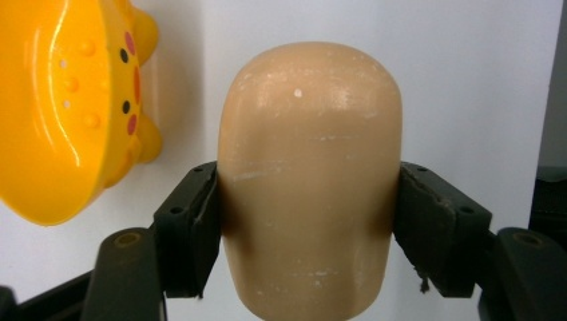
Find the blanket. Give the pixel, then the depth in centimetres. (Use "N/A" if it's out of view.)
N/A
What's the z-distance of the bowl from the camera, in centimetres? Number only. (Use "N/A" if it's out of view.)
15.0
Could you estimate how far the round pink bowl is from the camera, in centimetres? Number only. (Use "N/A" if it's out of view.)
N/A
